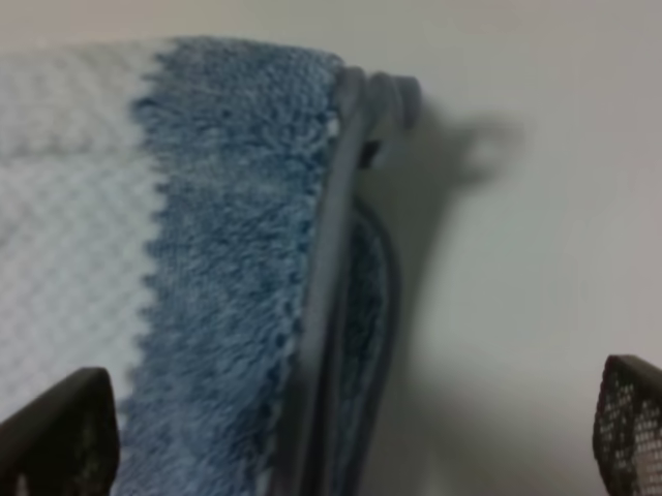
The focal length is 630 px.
### Give me the range from the camera to pixel (261, 112). Give it in cm. Tell me briefly.
About 15.9 centimeters.

### What's the depth to pixel (331, 153), in cm? Answer in a sentence.
It's 15.7 centimeters away.

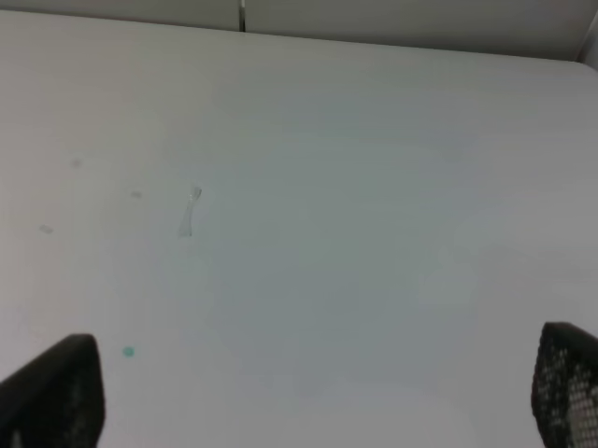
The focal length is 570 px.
### Give me the range from the camera to pixel (277, 363). Give it in cm. Tell me briefly.
About 39.8 centimeters.

### What's the depth to pixel (231, 209), in cm? Answer in a sentence.
It's 48.9 centimeters away.

